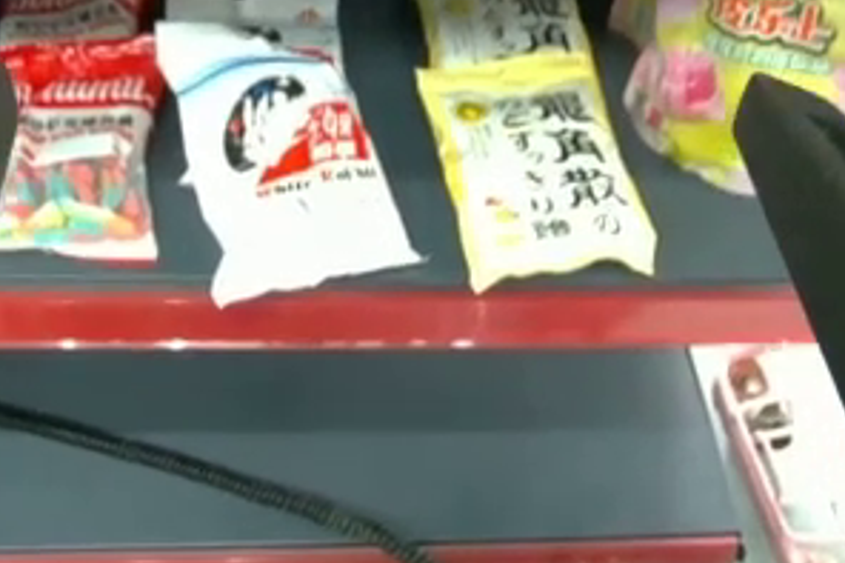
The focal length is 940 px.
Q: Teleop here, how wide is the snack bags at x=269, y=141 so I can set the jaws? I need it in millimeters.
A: 116 mm
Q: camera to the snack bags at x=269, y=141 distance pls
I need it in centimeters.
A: 60.3 cm
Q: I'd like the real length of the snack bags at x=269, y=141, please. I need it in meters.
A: 0.170 m
